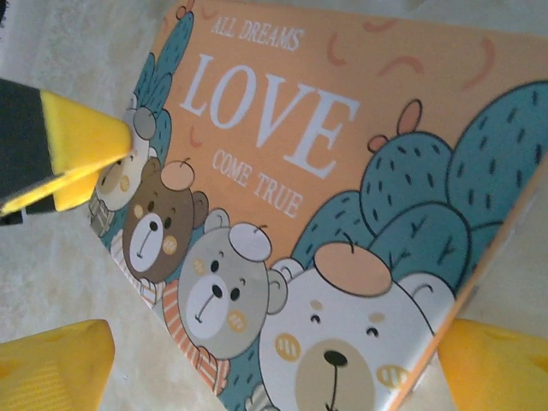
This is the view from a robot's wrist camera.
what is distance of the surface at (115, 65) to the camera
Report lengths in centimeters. Looks like 35.9 centimeters.
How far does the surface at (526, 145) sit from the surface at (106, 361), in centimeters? About 11.6 centimeters, straight-line.
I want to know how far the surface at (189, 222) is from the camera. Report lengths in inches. 5.2 inches or so.
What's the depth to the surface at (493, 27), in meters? Close to 0.144 meters.
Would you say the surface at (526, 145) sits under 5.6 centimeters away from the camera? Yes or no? No.
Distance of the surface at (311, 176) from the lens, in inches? 4.0 inches or so.
